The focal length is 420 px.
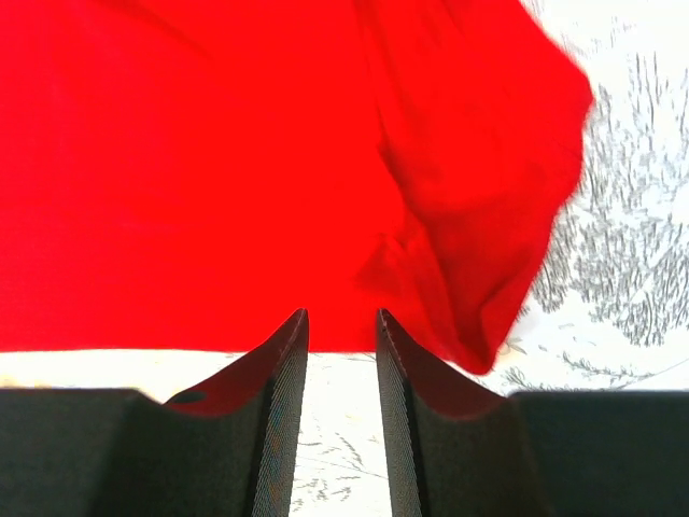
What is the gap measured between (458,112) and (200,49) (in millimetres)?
113

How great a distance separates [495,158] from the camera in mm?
158

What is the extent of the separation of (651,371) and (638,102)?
0.10 m

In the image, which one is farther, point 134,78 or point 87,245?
point 87,245

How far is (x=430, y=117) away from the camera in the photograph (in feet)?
0.53

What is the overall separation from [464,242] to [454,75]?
0.210 feet

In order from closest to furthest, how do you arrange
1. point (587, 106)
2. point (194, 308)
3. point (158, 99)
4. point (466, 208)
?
point (587, 106) → point (466, 208) → point (158, 99) → point (194, 308)

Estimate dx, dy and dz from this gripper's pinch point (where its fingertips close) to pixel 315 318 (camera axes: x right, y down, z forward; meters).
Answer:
(-0.013, 0.009, 0.065)

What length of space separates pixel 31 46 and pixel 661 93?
27.7 cm

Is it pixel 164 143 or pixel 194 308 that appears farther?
pixel 194 308

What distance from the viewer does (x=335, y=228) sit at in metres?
0.19

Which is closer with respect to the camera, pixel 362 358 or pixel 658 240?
pixel 658 240

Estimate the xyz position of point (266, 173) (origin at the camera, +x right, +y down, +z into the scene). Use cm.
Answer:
(-3.6, -4.1, 19.3)

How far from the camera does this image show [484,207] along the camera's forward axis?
0.17 m

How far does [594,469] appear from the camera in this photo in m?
0.03

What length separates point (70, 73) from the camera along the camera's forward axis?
8.24 inches

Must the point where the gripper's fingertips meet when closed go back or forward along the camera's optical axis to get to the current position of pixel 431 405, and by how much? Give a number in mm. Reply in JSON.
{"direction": "back", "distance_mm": 82}

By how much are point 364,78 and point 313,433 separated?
0.20m

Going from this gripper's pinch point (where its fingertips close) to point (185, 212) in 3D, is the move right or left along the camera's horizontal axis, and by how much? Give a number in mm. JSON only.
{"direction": "left", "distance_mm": 80}

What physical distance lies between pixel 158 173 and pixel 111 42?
6.2 cm

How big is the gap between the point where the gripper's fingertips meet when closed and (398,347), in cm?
4.7

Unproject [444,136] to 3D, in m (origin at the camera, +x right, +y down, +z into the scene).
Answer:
(0.038, -0.049, 0.161)

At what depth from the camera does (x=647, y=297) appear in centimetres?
15.9

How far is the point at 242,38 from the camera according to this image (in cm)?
17.2

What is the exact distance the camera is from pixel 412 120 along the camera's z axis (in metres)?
0.16

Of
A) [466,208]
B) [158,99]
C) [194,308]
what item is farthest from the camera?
[194,308]

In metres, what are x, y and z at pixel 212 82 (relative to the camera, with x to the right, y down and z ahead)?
(-0.058, -0.079, 0.184)
